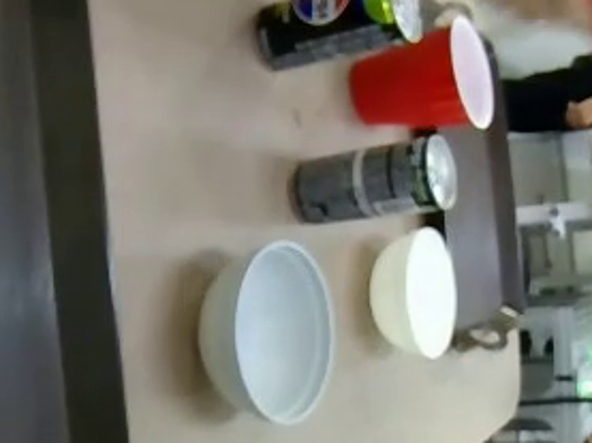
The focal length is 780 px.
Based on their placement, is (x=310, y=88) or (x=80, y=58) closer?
(x=80, y=58)

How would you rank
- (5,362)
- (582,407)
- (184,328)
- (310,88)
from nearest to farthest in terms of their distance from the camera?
(5,362)
(184,328)
(310,88)
(582,407)

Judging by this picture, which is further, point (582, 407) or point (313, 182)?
point (582, 407)

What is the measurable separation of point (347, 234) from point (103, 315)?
0.293m

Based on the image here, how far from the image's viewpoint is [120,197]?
42.4 centimetres

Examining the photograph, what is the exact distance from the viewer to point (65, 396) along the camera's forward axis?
37.9 centimetres

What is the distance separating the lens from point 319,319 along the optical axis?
52.6 centimetres

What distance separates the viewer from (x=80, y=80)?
376 mm

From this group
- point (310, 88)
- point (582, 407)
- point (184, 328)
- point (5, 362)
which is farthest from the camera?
point (582, 407)

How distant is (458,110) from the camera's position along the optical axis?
578 mm

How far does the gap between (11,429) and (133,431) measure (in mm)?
85

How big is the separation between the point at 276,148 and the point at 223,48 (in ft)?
0.277

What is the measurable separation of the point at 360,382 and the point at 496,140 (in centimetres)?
41.7

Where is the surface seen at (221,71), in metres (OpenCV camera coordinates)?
(-0.047, -0.100, 0.509)

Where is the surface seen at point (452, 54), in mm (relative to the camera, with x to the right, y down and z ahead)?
(118, -124, 566)

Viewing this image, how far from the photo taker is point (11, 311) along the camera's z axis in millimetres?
355

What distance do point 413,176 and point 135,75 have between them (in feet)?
0.663

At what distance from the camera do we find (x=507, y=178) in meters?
0.950

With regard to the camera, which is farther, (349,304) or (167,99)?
(349,304)

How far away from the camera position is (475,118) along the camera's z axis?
584mm

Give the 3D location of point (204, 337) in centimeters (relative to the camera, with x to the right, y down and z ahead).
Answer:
(-5.4, 6.8, 45.3)

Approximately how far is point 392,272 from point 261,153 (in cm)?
18.1

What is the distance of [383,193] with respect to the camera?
0.542 meters
